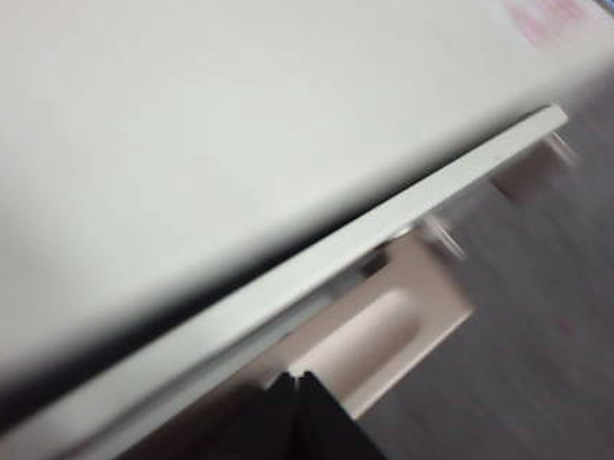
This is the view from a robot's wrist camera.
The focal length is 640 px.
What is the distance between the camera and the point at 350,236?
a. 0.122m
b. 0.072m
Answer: a
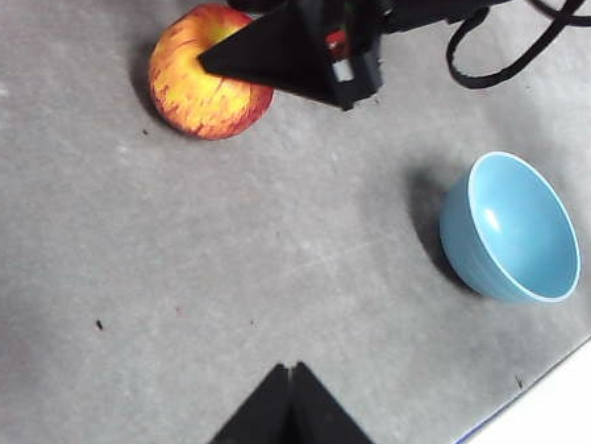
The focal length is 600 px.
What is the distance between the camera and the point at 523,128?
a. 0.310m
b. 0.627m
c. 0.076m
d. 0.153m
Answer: b
